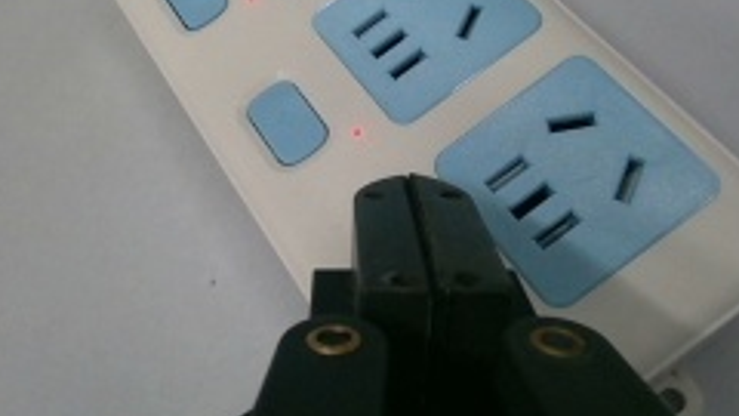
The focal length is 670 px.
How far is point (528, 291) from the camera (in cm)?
10.7
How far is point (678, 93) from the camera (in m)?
0.142
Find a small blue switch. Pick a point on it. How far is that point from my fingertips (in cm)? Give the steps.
Where the fingertips would meet: pixel (390, 220), depth ≈ 11.2 cm
Small blue switch: pixel (290, 127), depth ≈ 13.0 cm
Forward = object depth - fingertip depth = 13.0 - 11.2 = 1.8 cm
Right of the fingertips ≈ -1.8 cm
Down from the fingertips ≈ -1.7 cm
Straight-line distance = sqrt(forward^2 + right^2 + down^2) = sqrt(1.8^2 + (-1.8)^2 + (-1.7)^2) = 3.1 cm
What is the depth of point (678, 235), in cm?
10.4
